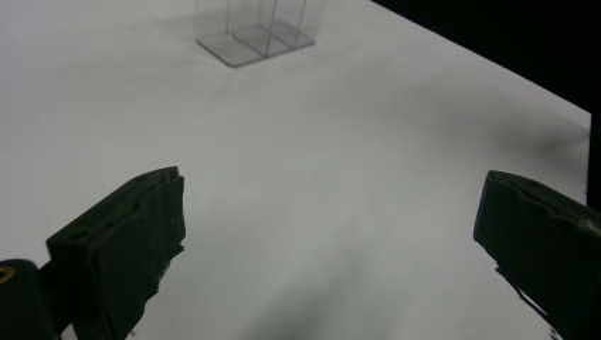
The camera sees the surface at (287,23) at a depth of 30 cm.
From the lens, the surface at (391,44) is about 41 cm away.
The range from the camera to the surface at (444,115) is 31 cm.
Looking through the camera, the surface at (141,68) is about 25 cm away.
The surface at (501,129) sits 32 cm from the camera.
